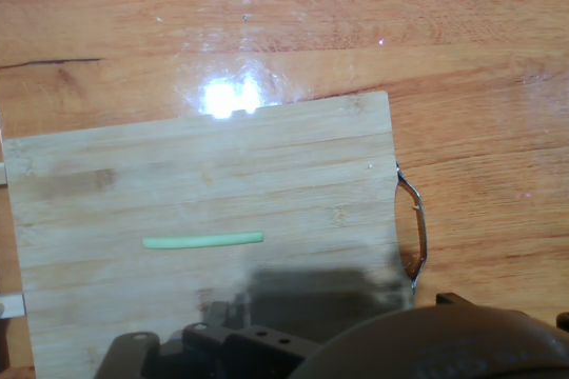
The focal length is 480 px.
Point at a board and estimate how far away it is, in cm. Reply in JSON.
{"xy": [280, 172], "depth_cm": 40.8}
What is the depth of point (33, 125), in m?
0.43
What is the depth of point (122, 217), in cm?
41.0
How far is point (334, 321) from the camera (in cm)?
41.1
